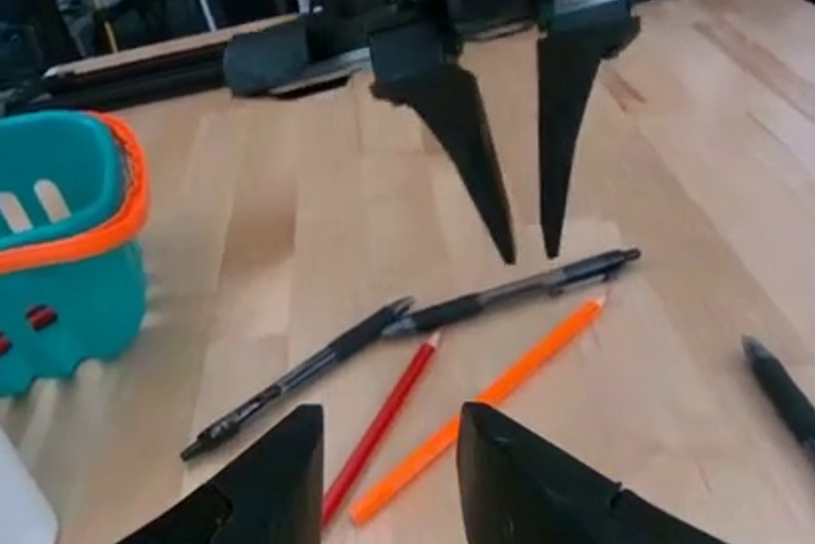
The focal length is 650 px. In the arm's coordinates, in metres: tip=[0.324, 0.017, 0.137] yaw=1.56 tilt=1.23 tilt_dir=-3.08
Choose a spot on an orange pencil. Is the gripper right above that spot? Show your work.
Orange pencil: at (526, 366)
Spot straight below the gripper: below the image
Error right in the image ≈ 0.051 m
Error up in the image ≈ 0.148 m
Image right, in the arm's axes = (cos(yaw), sin(yaw)) = (cos(1.56), sin(1.56)) = (0.011, 1.000)
Image up, in the arm's axes = (-sin(yaw), cos(yaw)) = (-1.000, 0.011)
Move = error right * image right + error up * image up = 0.051 * (0.011, 1.000) + 0.148 * (-1.000, 0.011) = (-0.147, 0.053) m
Goal = tip + move = (0.324, 0.017) + (-0.147, 0.053) = (0.177, 0.070) m
Distance to move = sqrt((-0.147)^2 + 0.053^2) = 0.156 m
Lined up (within 0.02 m)? 0.156 >= 0.02, so no
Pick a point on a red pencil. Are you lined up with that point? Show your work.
Red pencil: at (378, 424)
Spot straight below the gripper: below the image
Error right in the image ≈ -0.019 m
Error up in the image ≈ 0.124 m
Image right, in the arm's axes = (cos(yaw), sin(yaw)) = (cos(1.56), sin(1.56)) = (0.011, 1.000)
Image up, in the arm's axes = (-sin(yaw), cos(yaw)) = (-1.000, 0.011)
Move = error right * image right + error up * image up = -0.019 * (0.011, 1.000) + 0.124 * (-1.000, 0.011) = (-0.124, -0.018) m
Goal = tip + move = (0.324, 0.017) + (-0.124, -0.018) = (0.200, -0.001) m
Distance to move = sqrt((-0.124)^2 + (-0.018)^2) = 0.125 m
Lined up (within 0.02 m)? 0.125 >= 0.02, so no
